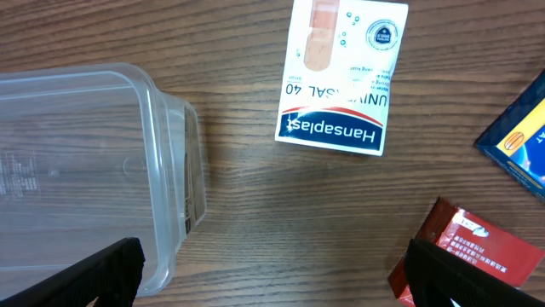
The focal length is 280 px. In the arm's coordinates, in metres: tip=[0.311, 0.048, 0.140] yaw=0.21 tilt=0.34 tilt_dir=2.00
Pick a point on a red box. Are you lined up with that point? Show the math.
Red box: at (461, 233)
Where the gripper would land: (284, 176)
Error right in the picture ≈ 0.133 m
Error up in the picture ≈ -0.034 m
Picture right, in the arm's axes = (cos(yaw), sin(yaw)) = (cos(0.21), sin(0.21)) = (0.978, 0.208)
Picture up, in the arm's axes = (-sin(yaw), cos(yaw)) = (-0.208, 0.978)
Move = error right × picture right + error up × picture up = 0.133 × (0.978, 0.208) + (-0.034) × (-0.208, 0.978) = (0.137, -0.006) m
Target = tip + move = (0.311, 0.048) + (0.137, -0.006) = (0.448, 0.042) m
Length of the move = √(0.137² + (-0.006)²) = 0.137 m
Lined up (within 0.02 m)? 0.137 ≥ 0.02, so no
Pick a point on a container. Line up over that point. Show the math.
Container: at (103, 184)
Where the gripper would land: (284, 176)
Error right in the picture ≈ -0.174 m
Error up in the picture ≈ -0.012 m
Picture right, in the arm's axes = (cos(yaw), sin(yaw)) = (cos(0.21), sin(0.21)) = (0.978, 0.208)
Picture up, in the arm's axes = (-sin(yaw), cos(yaw)) = (-0.208, 0.978)
Move = error right × picture right + error up × picture up = -0.174 × (0.978, 0.208) + (-0.012) × (-0.208, 0.978) = (-0.168, -0.048) m
Target = tip + move = (0.311, 0.048) + (-0.168, -0.048) = (0.143, 0.000) m
Length of the move = √((-0.168)² + (-0.048)²) = 0.175 m
Lined up before moving (within 0.02 m)? 0.175 ≥ 0.02, so no
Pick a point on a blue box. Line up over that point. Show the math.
Blue box: at (512, 141)
Where the gripper would land: (284, 176)
Error right in the picture ≈ 0.165 m
Error up in the picture ≈ 0.033 m
Picture right, in the arm's axes = (cos(yaw), sin(yaw)) = (cos(0.21), sin(0.21)) = (0.978, 0.208)
Picture up, in the arm's axes = (-sin(yaw), cos(yaw)) = (-0.208, 0.978)
Move = error right × picture right + error up × picture up = 0.165 × (0.978, 0.208) + 0.033 × (-0.208, 0.978) = (0.155, 0.067) m
Target = tip + move = (0.311, 0.048) + (0.155, 0.067) = (0.466, 0.115) m
Length of the move = √(0.155² + 0.067²) = 0.169 m
Lined up before moving (within 0.02 m)? 0.169 ≥ 0.02, so no
